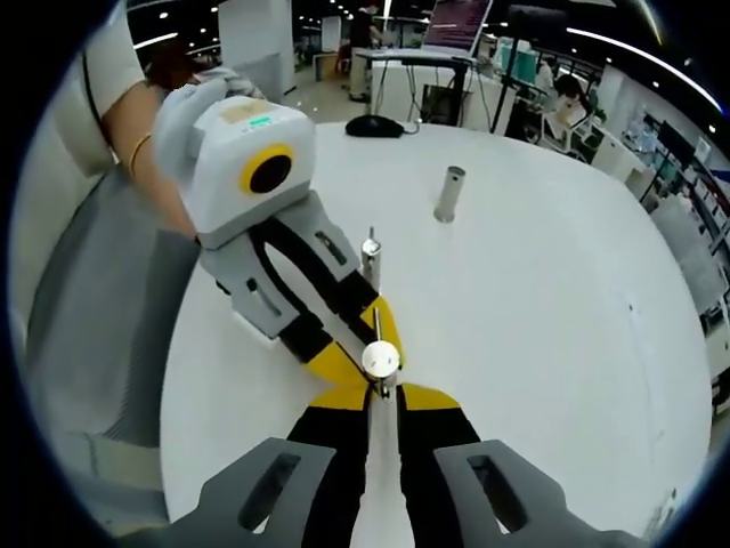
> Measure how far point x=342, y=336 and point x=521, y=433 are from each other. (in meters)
0.173
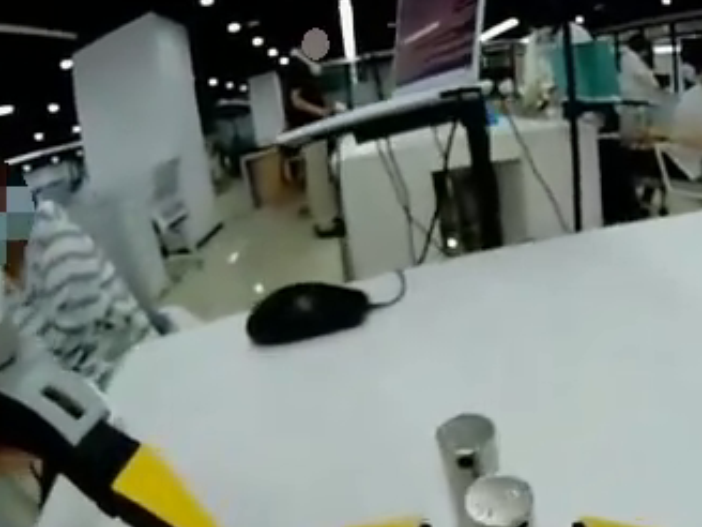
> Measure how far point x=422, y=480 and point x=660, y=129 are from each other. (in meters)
2.183
